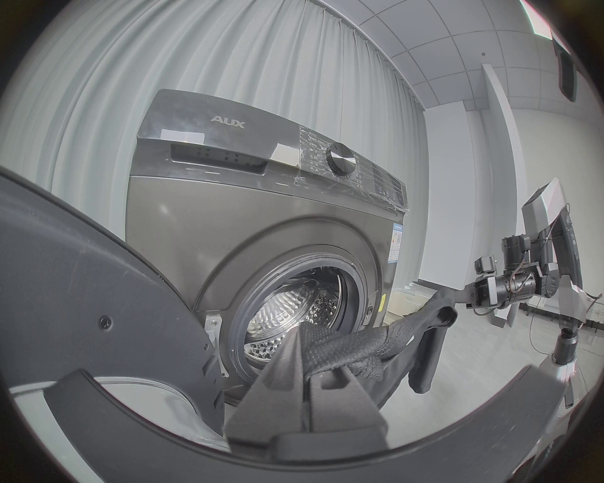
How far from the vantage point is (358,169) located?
1.000 feet

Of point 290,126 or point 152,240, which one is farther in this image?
point 290,126

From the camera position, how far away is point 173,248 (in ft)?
0.543

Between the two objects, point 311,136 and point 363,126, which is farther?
point 363,126

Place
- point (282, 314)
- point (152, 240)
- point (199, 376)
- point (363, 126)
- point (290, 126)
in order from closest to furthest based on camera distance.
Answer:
point (199, 376), point (152, 240), point (290, 126), point (282, 314), point (363, 126)

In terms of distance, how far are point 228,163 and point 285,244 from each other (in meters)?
0.144

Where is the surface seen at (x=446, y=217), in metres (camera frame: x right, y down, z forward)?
(2.021, -0.315, 1.809)

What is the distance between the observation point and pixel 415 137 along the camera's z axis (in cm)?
166.4

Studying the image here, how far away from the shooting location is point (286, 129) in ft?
0.717

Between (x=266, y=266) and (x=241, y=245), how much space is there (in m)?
0.055

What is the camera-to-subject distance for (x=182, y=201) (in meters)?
0.164

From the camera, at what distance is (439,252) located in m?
1.863

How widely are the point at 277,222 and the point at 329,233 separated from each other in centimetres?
11.1

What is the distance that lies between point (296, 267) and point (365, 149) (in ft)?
4.051

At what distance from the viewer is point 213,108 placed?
16.0 centimetres

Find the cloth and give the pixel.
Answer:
[378,343]

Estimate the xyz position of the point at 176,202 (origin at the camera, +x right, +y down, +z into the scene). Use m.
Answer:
(-0.146, -0.045, 0.161)

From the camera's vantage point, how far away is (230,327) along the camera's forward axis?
0.221m
